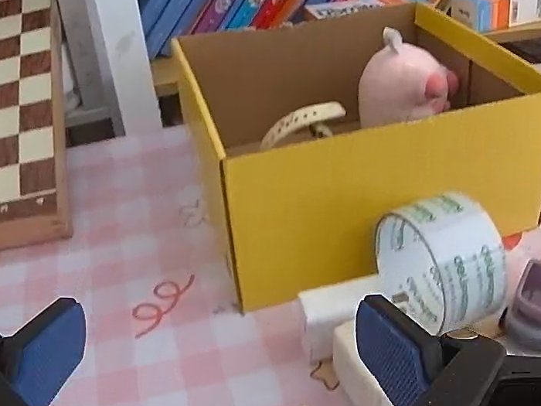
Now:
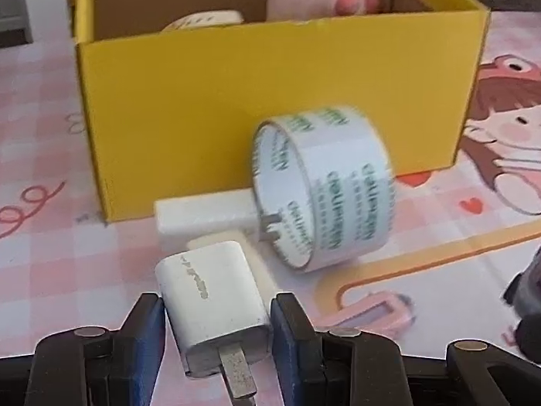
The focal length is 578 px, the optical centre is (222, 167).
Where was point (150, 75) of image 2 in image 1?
[286, 181]
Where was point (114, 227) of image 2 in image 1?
[251, 316]
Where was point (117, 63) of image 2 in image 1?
[254, 173]
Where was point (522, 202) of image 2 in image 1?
out of view
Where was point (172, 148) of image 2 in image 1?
[304, 241]
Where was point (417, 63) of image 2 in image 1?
[509, 142]
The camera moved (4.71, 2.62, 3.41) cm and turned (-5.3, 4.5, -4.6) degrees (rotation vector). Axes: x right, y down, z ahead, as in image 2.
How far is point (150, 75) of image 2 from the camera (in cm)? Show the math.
In image 1: (286, 181)
Lens distortion: small
Corrected for the turn = (286, 181) rotated by (5.3, -4.5, 4.6) degrees = (241, 131)
Shift in x = 241 - 150 = 91 px
Pixels from centre = 241 - 222 = 19 px
Depth = (focal length · move right - pixels from centre · move ahead) / shift = (578 · 4.71 - 19 · 3.41) / 91 = (2722.38 - 64.79) / 91 = 2657.59 / 91 = 29.2 cm
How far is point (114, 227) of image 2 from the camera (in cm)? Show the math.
In image 1: (251, 316)
Lens distortion: small
Corrected for the turn = (251, 316) rotated by (5.3, -4.5, 4.6) degrees = (196, 260)
Shift in x = 196 - 114 = 82 px
Pixels from centre = 196 - 222 = -26 px
Depth = (focal length · move right - pixels from centre · move ahead) / shift = (578 · 4.71 - (-26) · 3.41) / 82 = (2722.38 - (-88.66)) / 82 = 2811.04 / 82 = 34.3 cm
